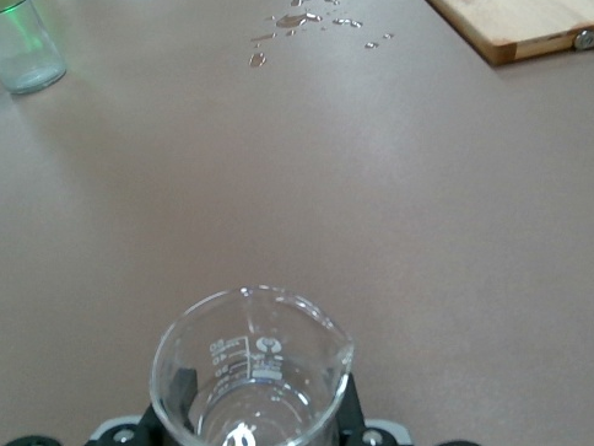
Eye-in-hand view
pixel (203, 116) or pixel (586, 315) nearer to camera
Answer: Pixel (586, 315).
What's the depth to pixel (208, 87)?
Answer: 44.1 cm.
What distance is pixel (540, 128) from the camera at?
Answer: 30.0 cm.
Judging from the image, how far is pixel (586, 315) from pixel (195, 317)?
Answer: 16.4 cm.
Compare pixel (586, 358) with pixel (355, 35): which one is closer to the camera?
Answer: Pixel (586, 358).
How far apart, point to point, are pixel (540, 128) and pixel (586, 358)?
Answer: 16.5 cm.
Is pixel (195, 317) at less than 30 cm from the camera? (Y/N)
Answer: Y.
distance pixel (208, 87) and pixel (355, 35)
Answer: 15.3 cm.
